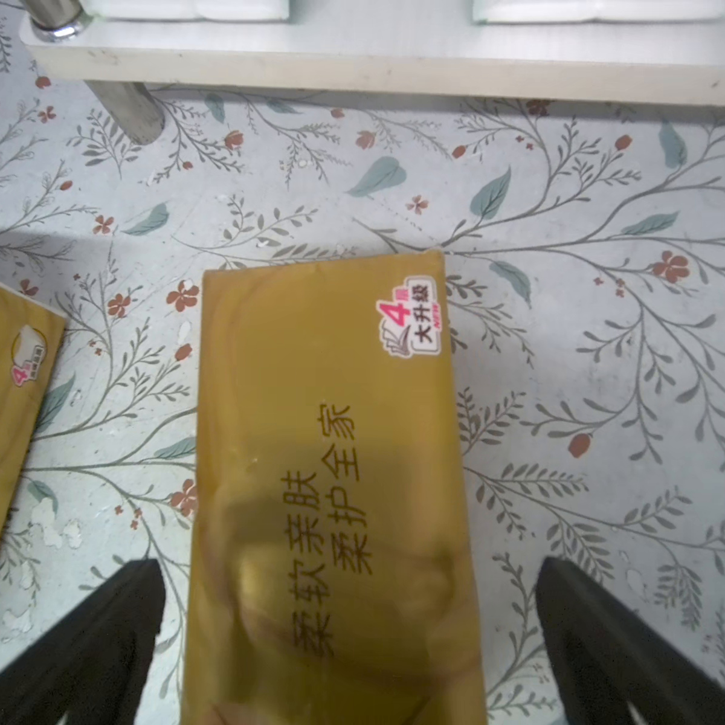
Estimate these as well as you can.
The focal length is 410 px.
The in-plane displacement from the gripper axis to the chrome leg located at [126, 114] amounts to 5 inches left and 4 inches up.
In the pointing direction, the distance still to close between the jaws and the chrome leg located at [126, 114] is 8 inches.
